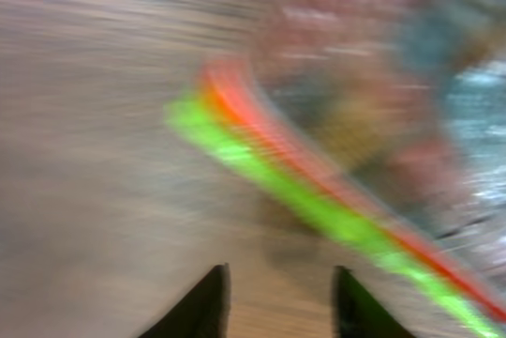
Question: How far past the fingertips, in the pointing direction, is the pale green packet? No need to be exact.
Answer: The pale green packet is 1 cm ahead.

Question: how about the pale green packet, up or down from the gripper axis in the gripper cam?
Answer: Shift up, then it points at the pale green packet.

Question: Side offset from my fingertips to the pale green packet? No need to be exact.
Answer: Best guess: 2 cm right.

